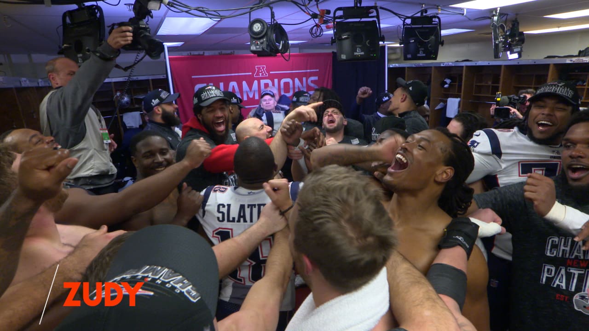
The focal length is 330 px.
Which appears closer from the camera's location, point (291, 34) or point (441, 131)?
point (441, 131)

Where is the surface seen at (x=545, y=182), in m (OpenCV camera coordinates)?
(1.15, 0.08, 1.50)

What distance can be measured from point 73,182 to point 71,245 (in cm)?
162

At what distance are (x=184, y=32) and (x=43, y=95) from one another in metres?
3.24

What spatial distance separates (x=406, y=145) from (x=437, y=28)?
4374 mm

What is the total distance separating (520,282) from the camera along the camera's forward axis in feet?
5.39

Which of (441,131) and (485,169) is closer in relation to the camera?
(441,131)

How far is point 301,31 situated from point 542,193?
6.81m

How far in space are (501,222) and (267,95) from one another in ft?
15.6

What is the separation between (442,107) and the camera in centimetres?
949

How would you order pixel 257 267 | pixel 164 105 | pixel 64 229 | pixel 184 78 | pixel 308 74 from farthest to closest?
pixel 308 74
pixel 184 78
pixel 164 105
pixel 257 267
pixel 64 229

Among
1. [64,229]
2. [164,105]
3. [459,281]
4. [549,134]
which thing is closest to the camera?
[459,281]

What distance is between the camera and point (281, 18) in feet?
18.9

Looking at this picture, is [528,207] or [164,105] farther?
[164,105]

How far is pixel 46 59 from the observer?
962 centimetres

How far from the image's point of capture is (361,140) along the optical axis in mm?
3627

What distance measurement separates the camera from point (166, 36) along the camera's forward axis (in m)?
6.70

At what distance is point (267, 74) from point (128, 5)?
3388 millimetres

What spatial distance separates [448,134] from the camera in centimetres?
166

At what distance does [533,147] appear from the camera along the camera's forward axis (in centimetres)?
224

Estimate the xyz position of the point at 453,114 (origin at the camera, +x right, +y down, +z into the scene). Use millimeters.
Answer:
(4191, -1356, 8648)

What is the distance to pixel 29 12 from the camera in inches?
153

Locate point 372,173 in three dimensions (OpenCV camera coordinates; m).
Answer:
(0.52, 0.05, 2.18)
